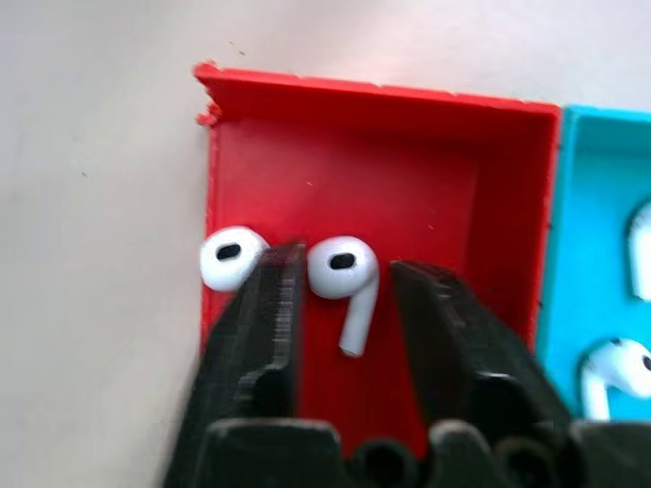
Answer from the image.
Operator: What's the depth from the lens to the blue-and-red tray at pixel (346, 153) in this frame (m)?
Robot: Roughly 0.103 m.
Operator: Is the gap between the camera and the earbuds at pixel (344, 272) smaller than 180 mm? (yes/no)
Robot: Yes.
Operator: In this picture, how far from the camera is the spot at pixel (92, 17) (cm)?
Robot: Roughly 9.6 cm.
